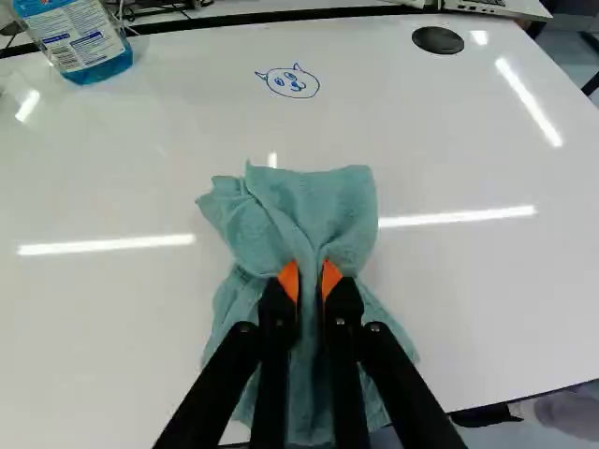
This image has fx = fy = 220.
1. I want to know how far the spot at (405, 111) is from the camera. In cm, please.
30.9
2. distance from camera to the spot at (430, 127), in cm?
29.7
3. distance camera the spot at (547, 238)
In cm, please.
23.0
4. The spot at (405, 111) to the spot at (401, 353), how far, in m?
0.315
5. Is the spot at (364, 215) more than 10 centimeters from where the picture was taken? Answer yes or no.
Yes
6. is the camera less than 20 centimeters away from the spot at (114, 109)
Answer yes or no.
No
